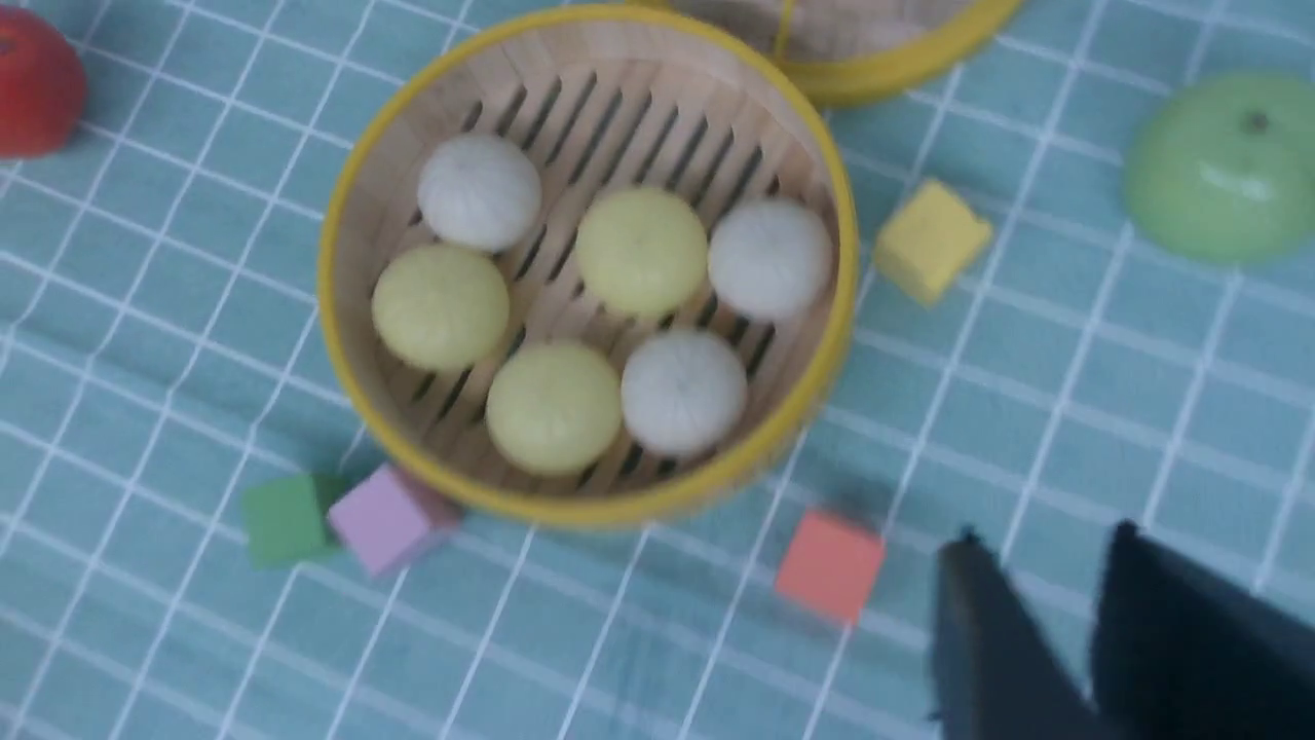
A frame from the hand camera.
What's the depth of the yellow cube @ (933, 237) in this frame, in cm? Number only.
39.2
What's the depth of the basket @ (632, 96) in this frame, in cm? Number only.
42.5
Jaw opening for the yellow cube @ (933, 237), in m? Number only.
0.044
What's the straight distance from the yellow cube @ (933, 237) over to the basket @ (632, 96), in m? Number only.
0.150
